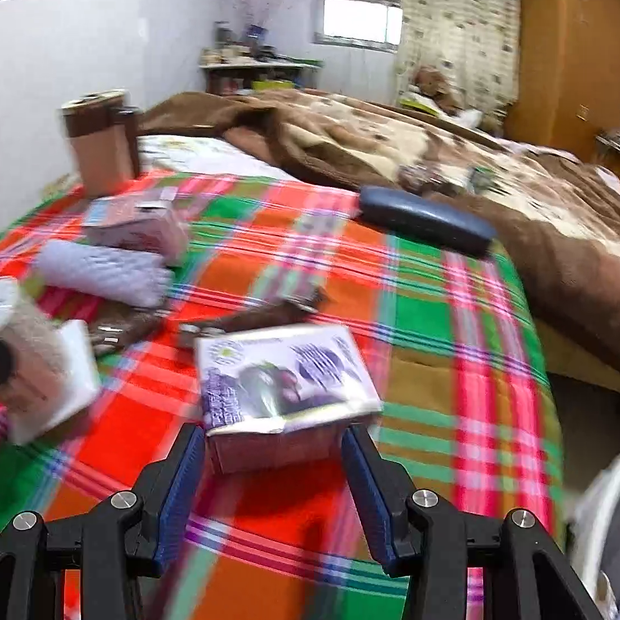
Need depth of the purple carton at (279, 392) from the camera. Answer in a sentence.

Looking through the camera, the purple carton at (279, 392) is about 12.9 cm away.

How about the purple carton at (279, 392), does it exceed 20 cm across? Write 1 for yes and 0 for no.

0

